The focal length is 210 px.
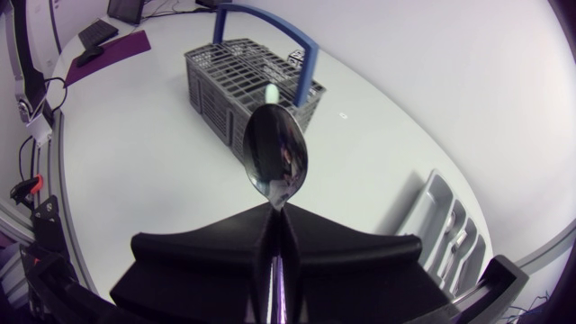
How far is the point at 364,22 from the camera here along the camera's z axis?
549 mm

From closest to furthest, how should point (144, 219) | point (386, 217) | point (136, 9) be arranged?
point (144, 219) < point (386, 217) < point (136, 9)

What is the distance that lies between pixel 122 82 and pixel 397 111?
2.675ft

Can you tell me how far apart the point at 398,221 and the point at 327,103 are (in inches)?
12.76

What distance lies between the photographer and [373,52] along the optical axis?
58.9cm

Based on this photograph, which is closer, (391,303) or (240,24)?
(391,303)

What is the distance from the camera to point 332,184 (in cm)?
35.6

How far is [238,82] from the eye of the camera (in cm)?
29.1

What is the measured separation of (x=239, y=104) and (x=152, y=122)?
0.745 ft

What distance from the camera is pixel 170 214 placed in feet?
0.861

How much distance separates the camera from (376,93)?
608mm

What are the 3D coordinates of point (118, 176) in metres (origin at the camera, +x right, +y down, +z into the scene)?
(-0.277, 0.043, 0.269)

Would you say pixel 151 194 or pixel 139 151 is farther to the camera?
pixel 139 151

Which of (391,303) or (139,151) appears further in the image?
(139,151)

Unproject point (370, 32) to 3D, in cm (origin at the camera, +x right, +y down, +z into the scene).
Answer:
(30.4, -40.0, 55.6)

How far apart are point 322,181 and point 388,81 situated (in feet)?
1.581

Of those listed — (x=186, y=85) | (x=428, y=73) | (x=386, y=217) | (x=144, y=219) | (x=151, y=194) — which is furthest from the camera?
(x=428, y=73)

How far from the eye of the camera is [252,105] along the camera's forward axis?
258 mm

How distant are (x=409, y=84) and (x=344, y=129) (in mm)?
335

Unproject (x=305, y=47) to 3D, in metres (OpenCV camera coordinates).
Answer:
(0.030, -0.121, 0.214)

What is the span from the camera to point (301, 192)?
33.6 cm

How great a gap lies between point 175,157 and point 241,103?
165mm

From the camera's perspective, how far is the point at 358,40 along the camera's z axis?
0.603 metres
